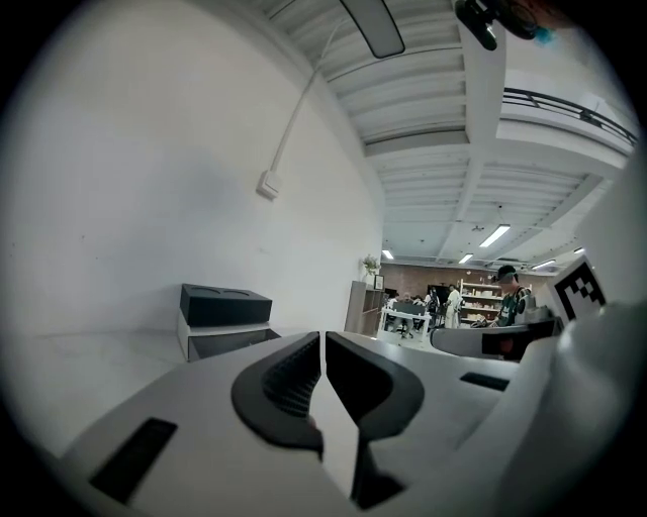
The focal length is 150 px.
lens-to-box at (224, 321) distance:
34.1 cm
viewer distance to pixel (239, 240):
50.2 cm
pixel (218, 341)-pixel (377, 130) closer to camera:
Pixel (218, 341)
pixel (252, 237) camera range:
54.4 cm
distance from camera to pixel (265, 130):
52.2 cm
